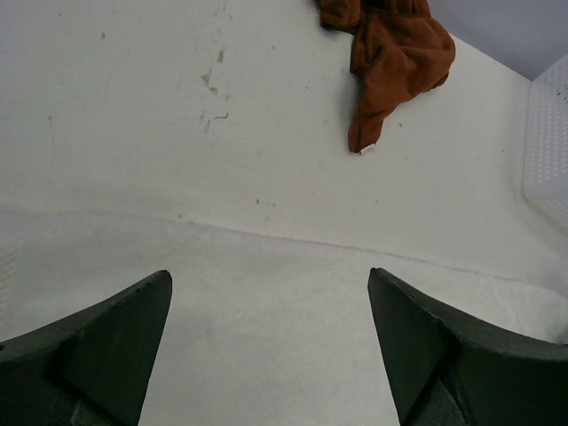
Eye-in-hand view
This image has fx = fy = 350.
> how far left-right is the brown towel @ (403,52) relative to the hand
No need to be exact.
Right: 15 cm
> Distance from the end of the fingers to the cloth @ (271,342), please. No need to be exact.
19 cm
> How far does the arm still need to advance before the fingertips are even with the brown towel? No need to be exact.
36 cm
